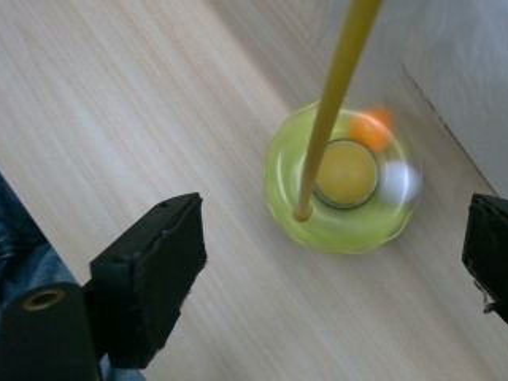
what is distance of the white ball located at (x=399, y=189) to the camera Around 7 inches.
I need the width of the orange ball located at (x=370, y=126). Around 1 inch.
